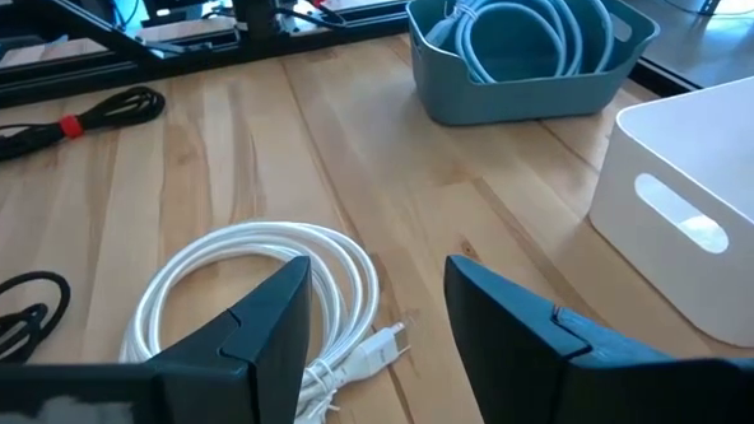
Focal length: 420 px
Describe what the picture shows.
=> A gripper's two dark jaws reach over a wooden table holding coiled cables and two open bins, one of which has a cable inside.
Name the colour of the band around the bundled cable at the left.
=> The band is red.
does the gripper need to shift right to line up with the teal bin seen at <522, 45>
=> yes
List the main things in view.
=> Coiled cables, two bins, gripper jaws, wooden tabletop
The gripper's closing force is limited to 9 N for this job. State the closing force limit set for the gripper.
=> The closing force limit is 9 N.
